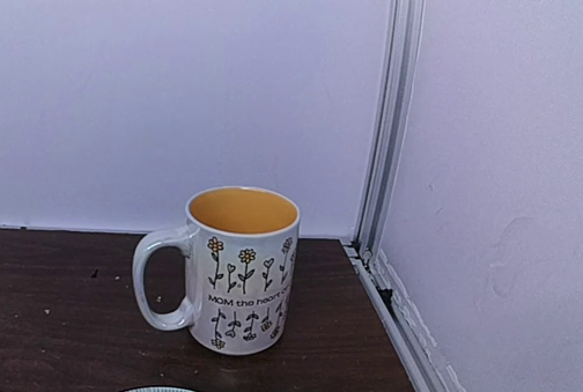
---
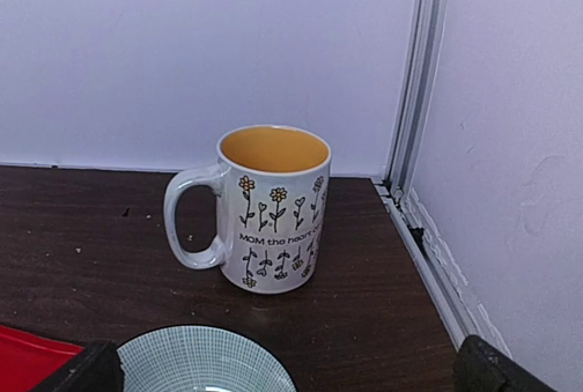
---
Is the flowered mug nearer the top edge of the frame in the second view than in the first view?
Yes
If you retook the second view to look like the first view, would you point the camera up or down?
Up
